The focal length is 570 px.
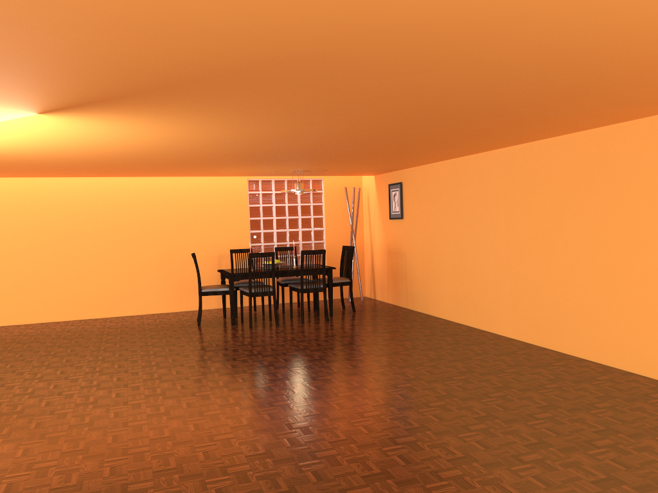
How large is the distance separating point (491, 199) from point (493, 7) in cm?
381

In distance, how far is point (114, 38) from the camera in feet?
6.02

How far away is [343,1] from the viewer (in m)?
1.59

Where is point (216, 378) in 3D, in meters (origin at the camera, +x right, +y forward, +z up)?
(-0.81, 4.12, -0.95)

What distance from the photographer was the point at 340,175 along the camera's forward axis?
7.58m

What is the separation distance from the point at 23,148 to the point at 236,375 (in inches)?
89.8

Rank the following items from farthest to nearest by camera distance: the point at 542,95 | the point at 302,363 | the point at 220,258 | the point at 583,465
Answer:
the point at 220,258 → the point at 302,363 → the point at 542,95 → the point at 583,465

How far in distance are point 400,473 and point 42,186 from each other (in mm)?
5995

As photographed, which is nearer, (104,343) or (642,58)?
(642,58)

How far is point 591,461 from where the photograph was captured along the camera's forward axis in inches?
99.7

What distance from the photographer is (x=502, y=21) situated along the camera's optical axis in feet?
5.88

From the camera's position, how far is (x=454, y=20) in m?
1.77

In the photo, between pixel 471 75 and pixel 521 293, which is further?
pixel 521 293

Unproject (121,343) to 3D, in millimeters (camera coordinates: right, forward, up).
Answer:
(-1988, 5466, -934)

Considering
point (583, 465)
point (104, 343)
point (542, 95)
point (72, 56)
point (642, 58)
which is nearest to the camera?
point (72, 56)

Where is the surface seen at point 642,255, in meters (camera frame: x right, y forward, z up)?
(2.08, 3.78, -0.06)

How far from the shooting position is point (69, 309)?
22.9ft

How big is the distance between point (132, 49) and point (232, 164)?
3.83 meters

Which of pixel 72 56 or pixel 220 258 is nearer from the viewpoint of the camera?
pixel 72 56

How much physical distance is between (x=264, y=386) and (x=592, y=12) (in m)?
2.98

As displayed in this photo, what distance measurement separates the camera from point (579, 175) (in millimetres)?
4276

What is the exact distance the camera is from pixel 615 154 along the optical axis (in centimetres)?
396

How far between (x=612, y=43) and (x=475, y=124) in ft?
5.62
